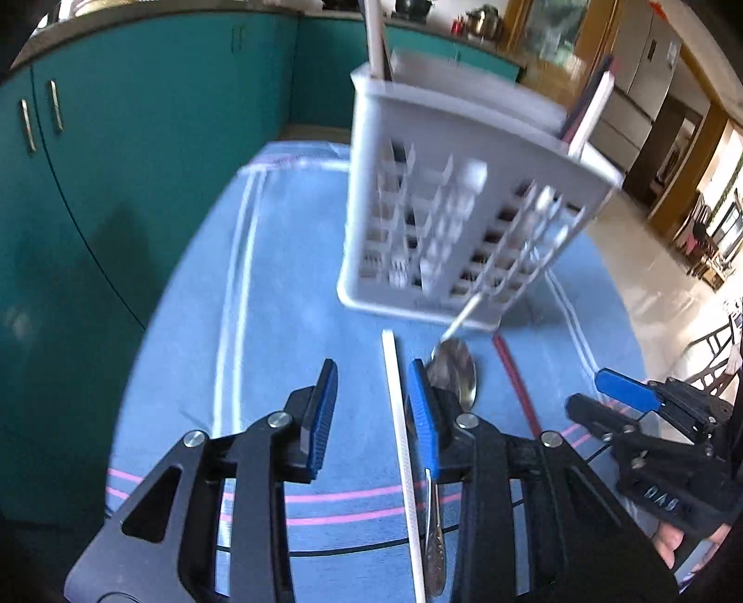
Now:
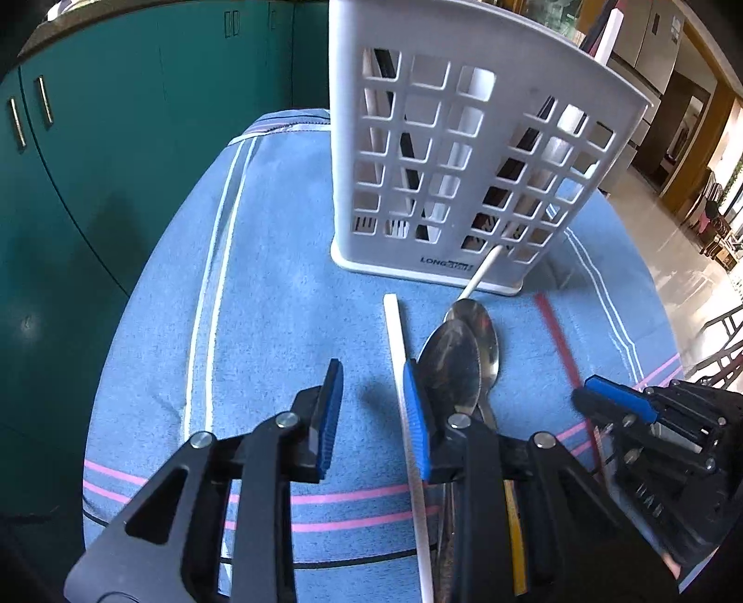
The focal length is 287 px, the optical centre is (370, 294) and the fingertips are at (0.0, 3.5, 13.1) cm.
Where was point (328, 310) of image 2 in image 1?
[336, 342]
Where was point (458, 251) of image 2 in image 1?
[446, 296]
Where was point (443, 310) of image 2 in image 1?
[432, 345]
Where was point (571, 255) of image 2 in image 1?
[548, 294]
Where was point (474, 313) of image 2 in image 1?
[458, 350]
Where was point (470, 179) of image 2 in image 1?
[459, 243]
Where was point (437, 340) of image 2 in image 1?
[427, 372]
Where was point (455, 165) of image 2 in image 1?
[447, 232]
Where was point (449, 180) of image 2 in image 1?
[442, 243]
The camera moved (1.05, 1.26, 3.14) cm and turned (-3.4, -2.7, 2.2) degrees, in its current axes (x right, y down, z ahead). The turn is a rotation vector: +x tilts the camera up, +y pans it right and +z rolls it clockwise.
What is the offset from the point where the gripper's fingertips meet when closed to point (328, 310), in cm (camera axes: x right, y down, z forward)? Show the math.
Same point in image 1: (336, 342)
Lens distortion: small
Corrected for the turn = (336, 342) rotated by (3.4, 2.7, -2.2) degrees = (351, 325)
Parallax in x = 351 - 328 = 23 px
Pixels from centre = 351 - 370 = -19 px
Depth = (focal length · move right - pixels from centre · move ahead) / parallax = (287 · 1.05 - (-19) · 3.14) / 23 = (301.35 - (-59.66)) / 23 = 361.01 / 23 = 15.7 cm
Right of the camera = (x - centre x) · depth / focal length = (328 - 370) · 15.7 / 287 = -2.3 cm
Down from the camera = (y - centre y) · depth / focal length = (310 - 294) · 15.7 / 287 = 0.9 cm
From the fingertips = (right, down, depth) - fingertips = (-2.3, 0.9, 15.7) - (0.0, 3.5, 13.1) = (-2.3, -2.6, 2.6) cm
Would closing now pinch that exact spot? no
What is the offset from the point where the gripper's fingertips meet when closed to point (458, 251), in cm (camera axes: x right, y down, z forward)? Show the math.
Same point in image 1: (446, 296)
Lens distortion: small
Corrected for the turn = (446, 296) rotated by (3.4, 2.7, -2.2) degrees = (460, 276)
Parallax in y = 276 - 251 = 25 px
Pixels from centre = 276 - 294 = -18 px
Depth = (focal length · move down - pixels from centre · move ahead) / parallax = (287 · 1.26 - (-18) · 3.14) / 25 = (361.62 - (-56.52)) / 25 = 418.14 / 25 = 16.7 cm
Right of the camera ≈ 5.3 cm
Down from the camera ≈ -2.7 cm
From the fingertips = (right, down, depth) - fingertips = (5.3, -2.7, 16.7) - (0.0, 3.5, 13.1) = (5.3, -6.2, 3.6) cm
Would closing now pinch that exact spot? no
